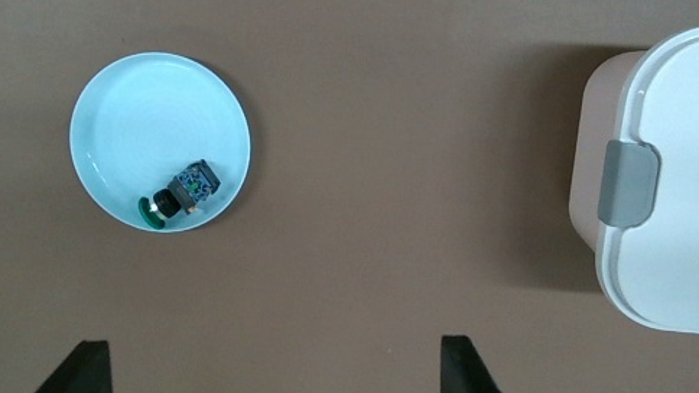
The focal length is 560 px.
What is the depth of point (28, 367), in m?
0.637
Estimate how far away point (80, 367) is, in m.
0.132
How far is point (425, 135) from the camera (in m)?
0.565
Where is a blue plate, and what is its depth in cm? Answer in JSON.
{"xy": [124, 132], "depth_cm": 57.7}
